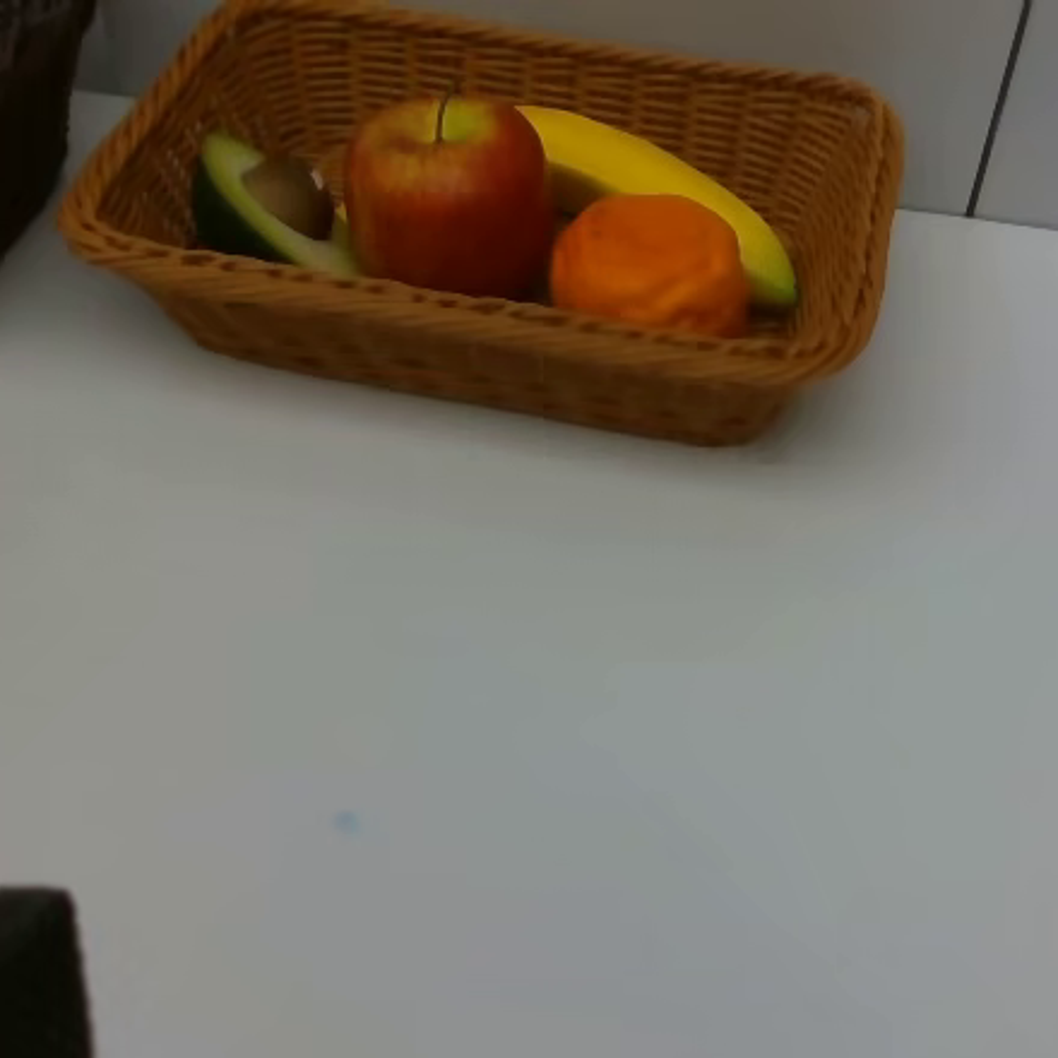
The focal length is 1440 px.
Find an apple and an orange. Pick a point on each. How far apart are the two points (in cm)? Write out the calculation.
Apple: at (446, 191), depth ≈ 52.5 cm
Orange: at (655, 263), depth ≈ 52.4 cm
Difference in the image plane ≈ 8.0 cm
Depth difference = 52.5 - 52.4 = 0.1 cm
Straight-line distance = √(difference in the image plane² + depth difference²) = √(8.0² + 0.1²) = 8.0 cm
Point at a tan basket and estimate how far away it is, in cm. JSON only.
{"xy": [287, 73], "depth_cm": 63.1}
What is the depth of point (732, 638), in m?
0.50
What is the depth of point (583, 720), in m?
0.47
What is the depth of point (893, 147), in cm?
58.1
